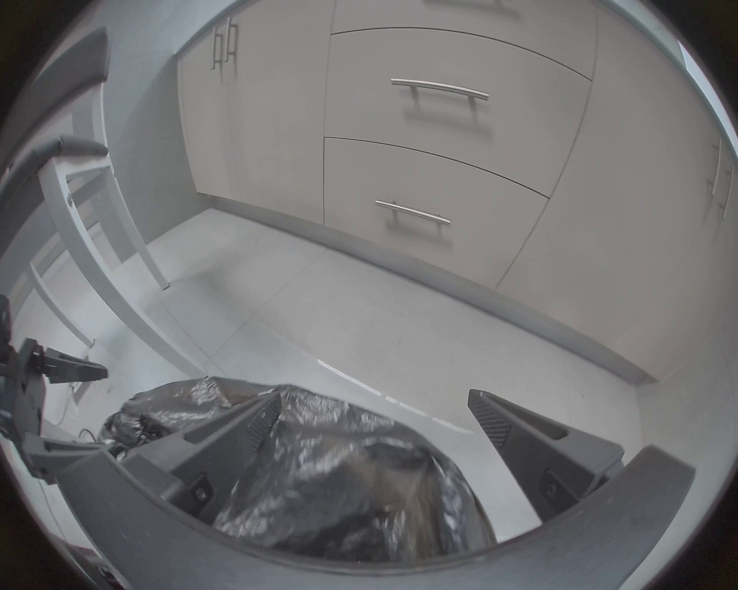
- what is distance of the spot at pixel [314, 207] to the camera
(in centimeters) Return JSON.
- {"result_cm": 48.7}
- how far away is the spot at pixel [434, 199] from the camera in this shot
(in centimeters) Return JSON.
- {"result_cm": 34.7}
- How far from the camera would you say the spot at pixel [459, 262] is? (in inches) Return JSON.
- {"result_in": 15.9}
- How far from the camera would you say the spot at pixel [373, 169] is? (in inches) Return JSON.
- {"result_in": 14.2}
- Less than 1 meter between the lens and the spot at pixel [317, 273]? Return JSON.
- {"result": true}
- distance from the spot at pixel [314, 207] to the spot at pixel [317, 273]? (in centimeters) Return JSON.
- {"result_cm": 17.9}
